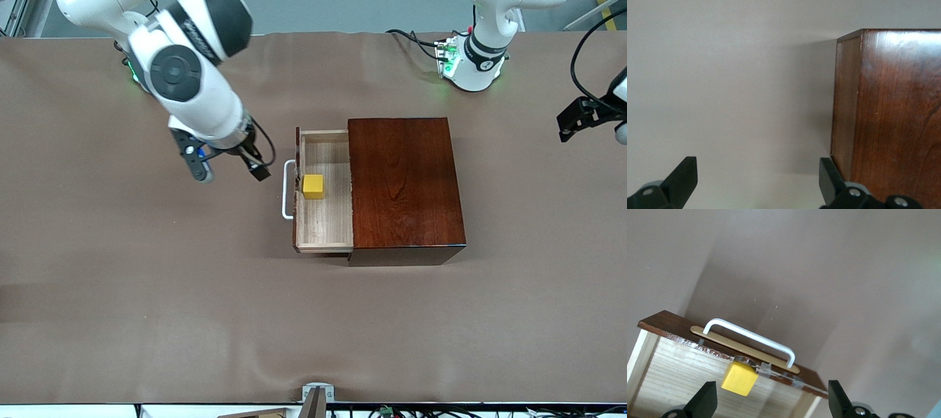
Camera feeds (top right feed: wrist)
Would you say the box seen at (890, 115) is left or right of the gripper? right
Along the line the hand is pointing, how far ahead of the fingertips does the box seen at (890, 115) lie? about 8.5 inches
